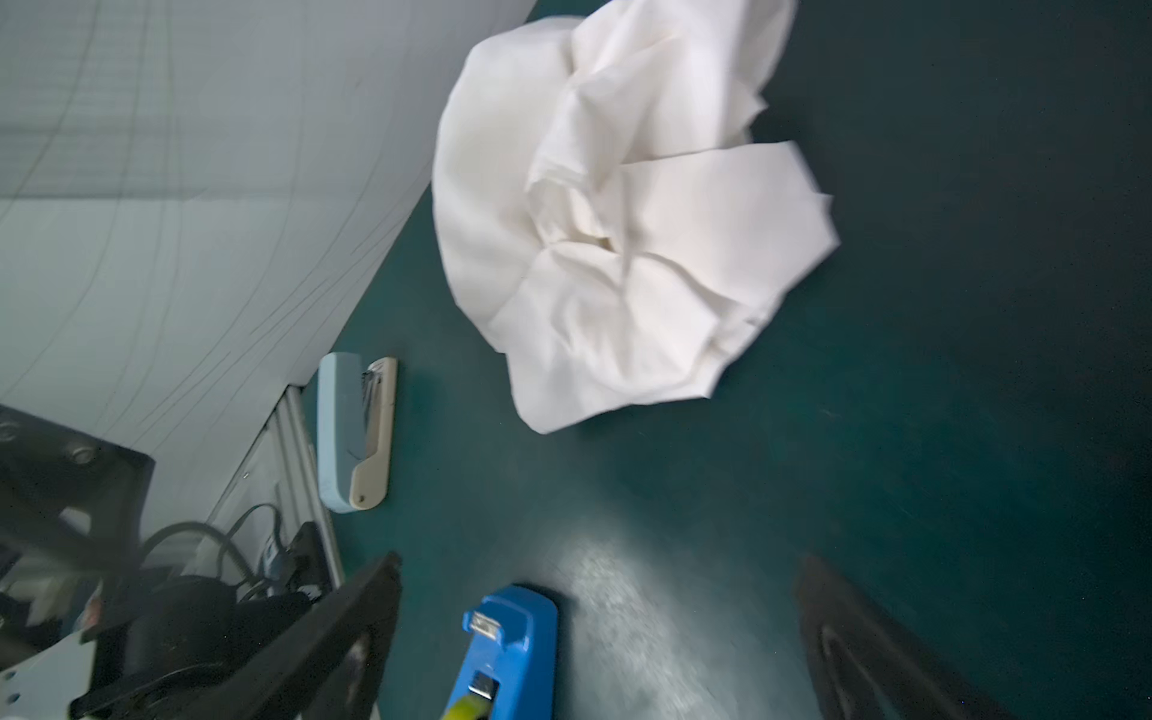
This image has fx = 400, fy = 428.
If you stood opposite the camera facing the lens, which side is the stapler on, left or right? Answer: right
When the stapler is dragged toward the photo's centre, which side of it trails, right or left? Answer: left
